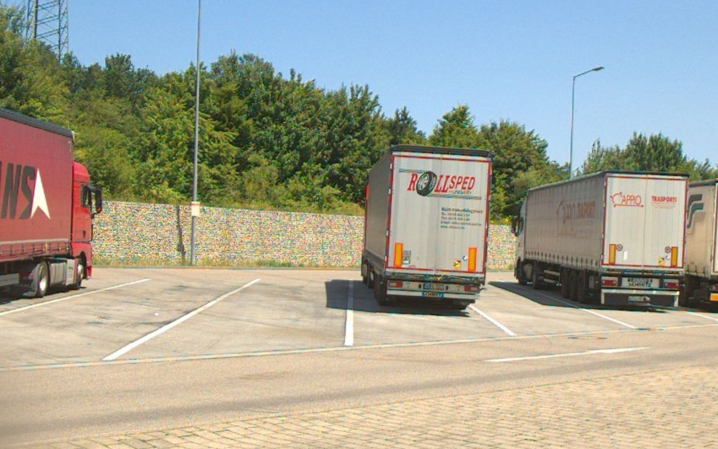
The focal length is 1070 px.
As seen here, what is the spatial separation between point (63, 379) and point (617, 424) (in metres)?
6.93

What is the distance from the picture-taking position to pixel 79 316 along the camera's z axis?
21.9 m

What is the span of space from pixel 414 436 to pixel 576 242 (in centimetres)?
2782

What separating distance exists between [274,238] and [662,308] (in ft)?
76.5

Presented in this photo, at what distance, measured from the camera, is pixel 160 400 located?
428 inches

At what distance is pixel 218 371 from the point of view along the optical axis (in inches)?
551

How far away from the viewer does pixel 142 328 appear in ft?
66.0

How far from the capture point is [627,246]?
31974mm

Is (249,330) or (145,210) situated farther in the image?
(145,210)

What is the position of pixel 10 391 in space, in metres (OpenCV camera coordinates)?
(-3.79, 1.73, 11.62)

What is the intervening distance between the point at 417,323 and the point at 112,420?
1498cm

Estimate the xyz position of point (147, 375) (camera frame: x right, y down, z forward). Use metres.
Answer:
(-2.67, 1.82, 13.52)

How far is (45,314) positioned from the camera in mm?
21764

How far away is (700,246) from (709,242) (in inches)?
39.5

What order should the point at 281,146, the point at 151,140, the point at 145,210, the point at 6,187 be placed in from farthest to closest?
the point at 281,146
the point at 151,140
the point at 145,210
the point at 6,187

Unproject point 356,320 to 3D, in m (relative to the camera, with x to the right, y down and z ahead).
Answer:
(-0.05, 2.05, 23.88)

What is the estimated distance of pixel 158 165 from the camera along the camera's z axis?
51766 mm

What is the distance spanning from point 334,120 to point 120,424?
51153 millimetres

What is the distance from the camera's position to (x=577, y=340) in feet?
69.5

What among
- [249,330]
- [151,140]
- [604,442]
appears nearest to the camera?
[604,442]

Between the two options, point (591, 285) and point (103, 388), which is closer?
point (103, 388)

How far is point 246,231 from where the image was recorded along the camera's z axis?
51.2m

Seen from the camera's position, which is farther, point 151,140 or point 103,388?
point 151,140
